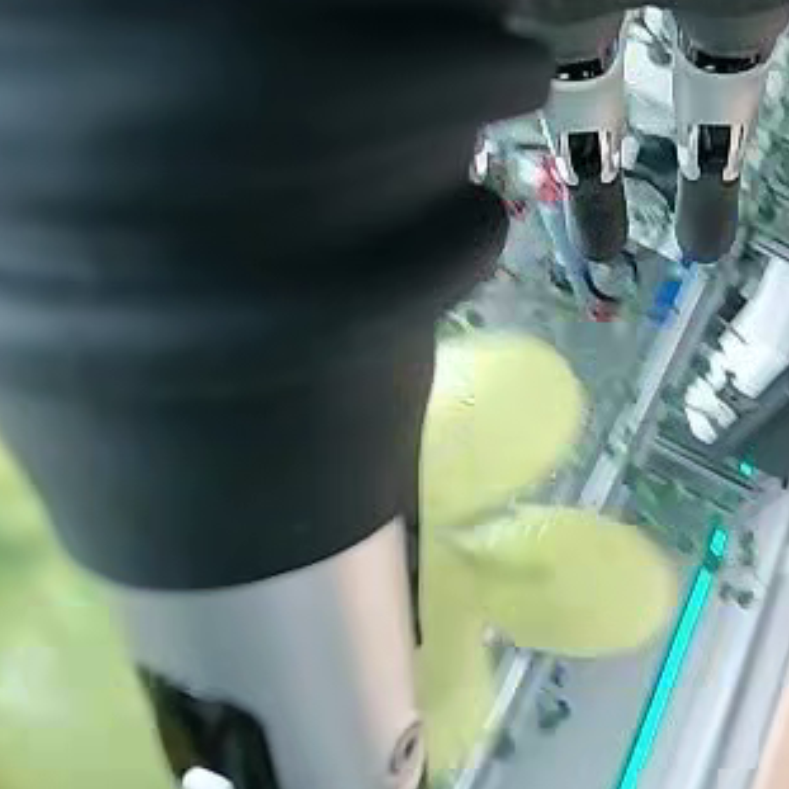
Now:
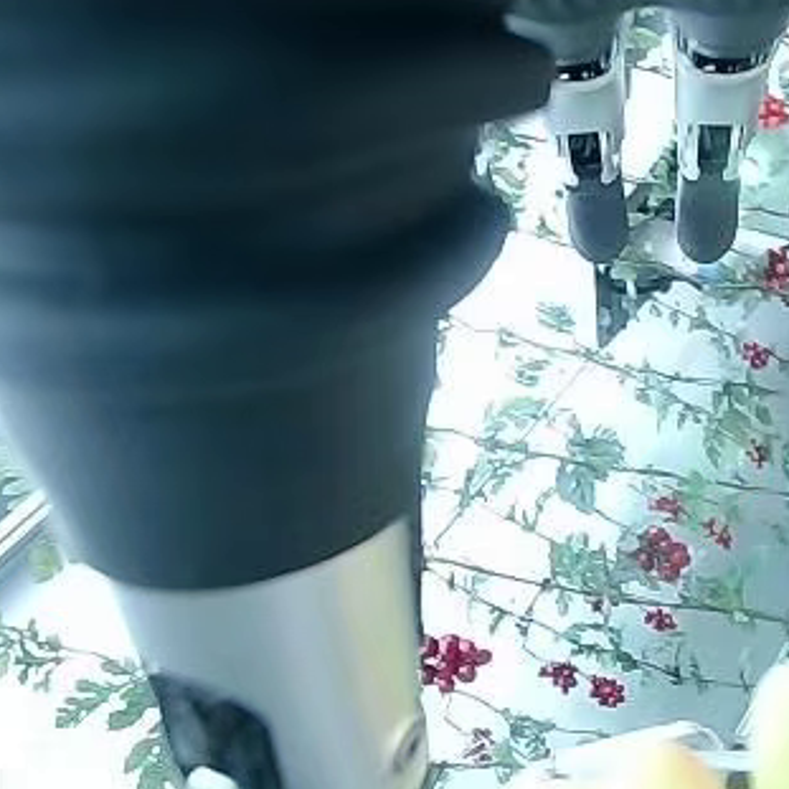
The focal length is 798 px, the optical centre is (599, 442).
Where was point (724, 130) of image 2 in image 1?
on the gripper
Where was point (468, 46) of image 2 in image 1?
on the gripper
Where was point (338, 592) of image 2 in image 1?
on the gripper
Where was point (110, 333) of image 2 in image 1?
on the gripper
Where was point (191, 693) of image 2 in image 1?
on the gripper
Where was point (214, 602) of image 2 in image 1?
on the gripper
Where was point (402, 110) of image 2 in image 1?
on the gripper
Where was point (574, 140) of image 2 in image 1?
on the gripper
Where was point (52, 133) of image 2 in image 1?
on the gripper
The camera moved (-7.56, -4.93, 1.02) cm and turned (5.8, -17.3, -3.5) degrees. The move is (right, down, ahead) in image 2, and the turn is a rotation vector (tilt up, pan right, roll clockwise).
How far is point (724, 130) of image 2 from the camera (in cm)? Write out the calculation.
Match in image 1: it moves with the camera, so can't triangulate
Depth by eye: about 18.0 cm
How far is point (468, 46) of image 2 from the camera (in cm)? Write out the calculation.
Match in image 1: it moves with the camera, so can't triangulate
Depth by eye: about 5.6 cm
